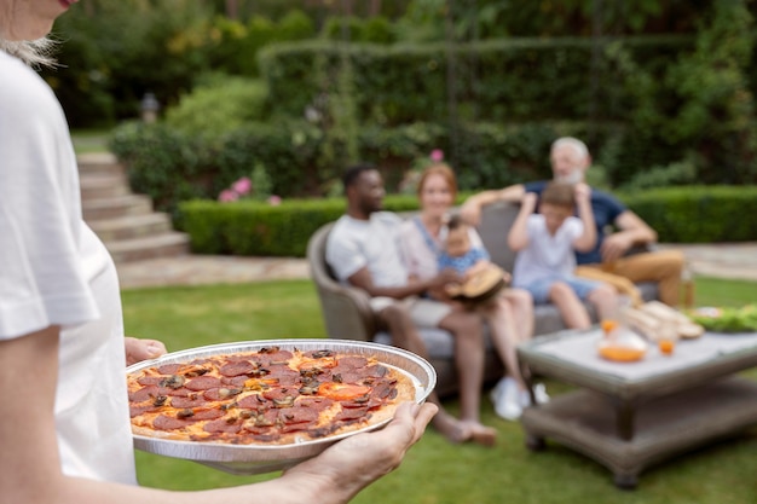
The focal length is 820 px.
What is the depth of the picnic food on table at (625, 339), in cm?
378.1
